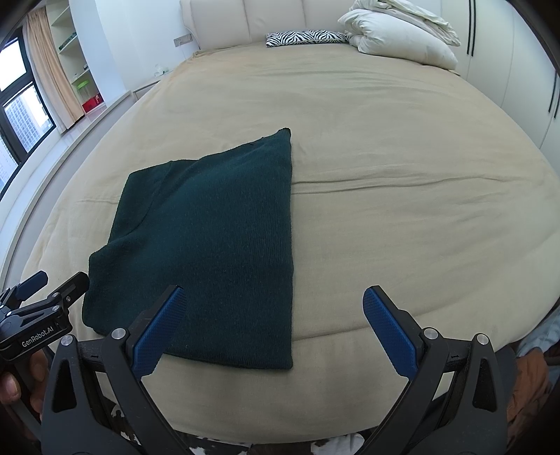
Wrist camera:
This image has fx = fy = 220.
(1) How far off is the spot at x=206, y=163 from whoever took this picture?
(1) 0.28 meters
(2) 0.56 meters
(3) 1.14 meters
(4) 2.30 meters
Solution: 1
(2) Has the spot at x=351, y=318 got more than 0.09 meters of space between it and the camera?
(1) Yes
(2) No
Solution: 1
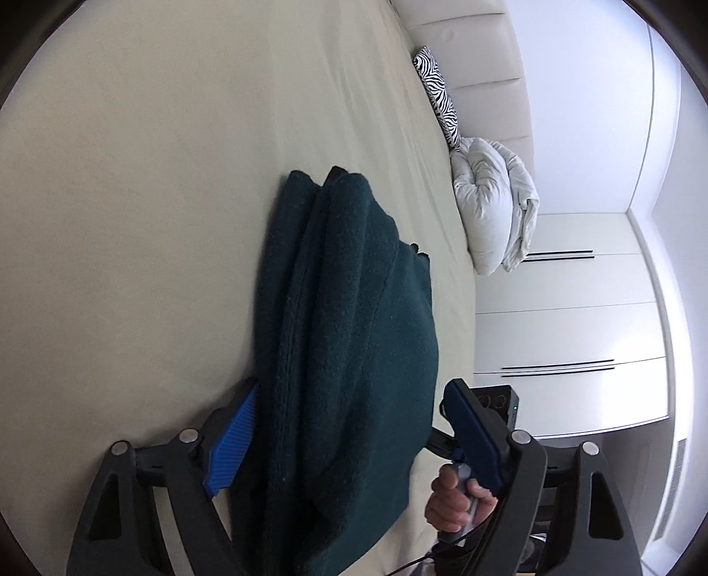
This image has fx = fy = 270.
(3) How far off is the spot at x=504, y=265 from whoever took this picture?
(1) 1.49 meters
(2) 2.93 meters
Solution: 1
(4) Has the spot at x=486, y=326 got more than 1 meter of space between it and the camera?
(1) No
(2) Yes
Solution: 2
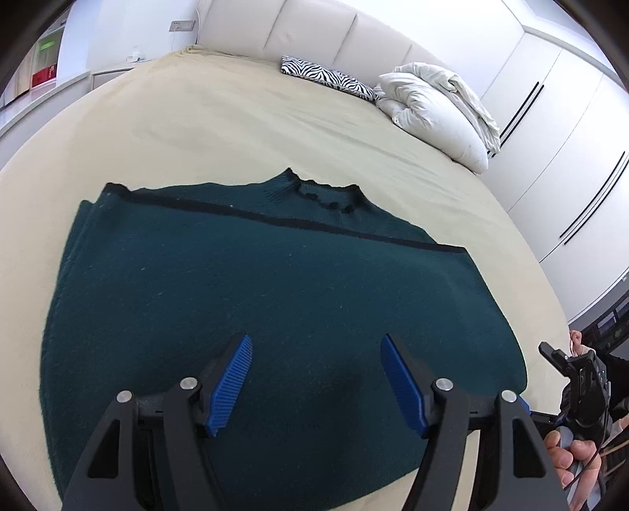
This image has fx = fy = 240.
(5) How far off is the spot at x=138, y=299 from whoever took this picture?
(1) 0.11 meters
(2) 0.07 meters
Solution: 1
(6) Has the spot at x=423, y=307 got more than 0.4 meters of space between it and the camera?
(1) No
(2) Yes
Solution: 1
